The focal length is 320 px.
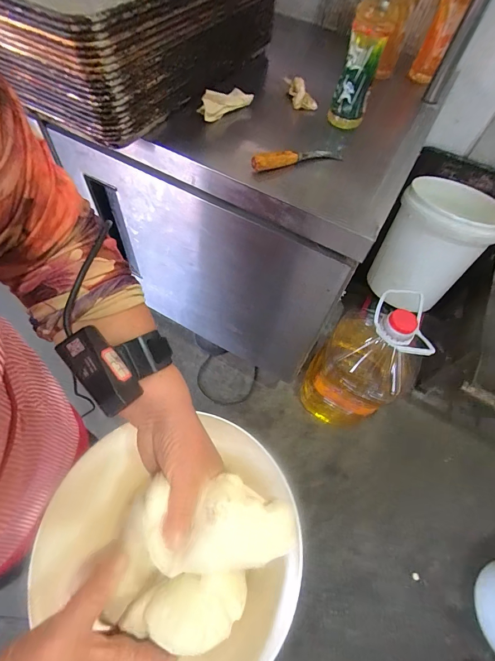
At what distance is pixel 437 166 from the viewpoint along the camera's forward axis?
108.2 cm

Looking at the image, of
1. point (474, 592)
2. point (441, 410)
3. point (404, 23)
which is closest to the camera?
point (404, 23)

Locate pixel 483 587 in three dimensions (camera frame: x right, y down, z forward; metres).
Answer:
(0.684, 0.744, 0.938)

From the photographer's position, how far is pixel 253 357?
1026 mm

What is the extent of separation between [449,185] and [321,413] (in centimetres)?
90.1

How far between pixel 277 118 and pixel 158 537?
2.598 ft

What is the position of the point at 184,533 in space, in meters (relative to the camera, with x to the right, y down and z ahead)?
(-0.050, 0.159, 0.253)

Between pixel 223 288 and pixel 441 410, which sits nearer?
pixel 223 288

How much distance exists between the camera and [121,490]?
54.7cm

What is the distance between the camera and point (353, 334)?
106.9cm

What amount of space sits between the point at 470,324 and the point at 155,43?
54.46 inches

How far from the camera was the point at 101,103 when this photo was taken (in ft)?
1.592

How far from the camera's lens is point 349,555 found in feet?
3.153

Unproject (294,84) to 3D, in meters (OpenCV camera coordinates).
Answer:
(0.100, -0.528, 0.695)

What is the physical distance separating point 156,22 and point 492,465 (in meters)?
1.499

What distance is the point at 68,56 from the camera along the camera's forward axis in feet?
1.448

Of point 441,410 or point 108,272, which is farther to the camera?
point 441,410

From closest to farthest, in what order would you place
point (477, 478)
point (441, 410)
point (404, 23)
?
point (404, 23) < point (477, 478) < point (441, 410)

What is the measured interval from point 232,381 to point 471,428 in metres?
0.909

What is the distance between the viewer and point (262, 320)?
0.826 meters

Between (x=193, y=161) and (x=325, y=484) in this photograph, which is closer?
(x=193, y=161)

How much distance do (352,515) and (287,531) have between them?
0.903 meters

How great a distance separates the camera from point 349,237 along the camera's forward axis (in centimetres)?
52.4
